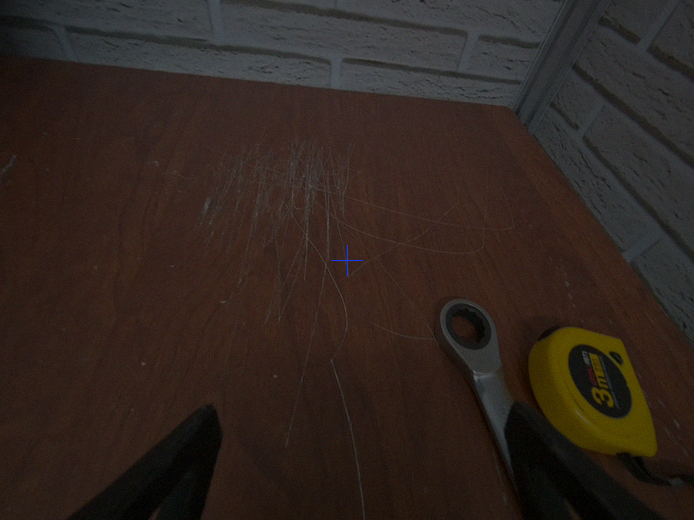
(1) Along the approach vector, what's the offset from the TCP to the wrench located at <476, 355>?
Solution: 6.3 cm
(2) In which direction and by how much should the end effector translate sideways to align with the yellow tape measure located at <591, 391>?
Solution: 11.9 cm to the right
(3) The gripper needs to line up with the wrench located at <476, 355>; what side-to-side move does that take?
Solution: 6.3 cm to the right
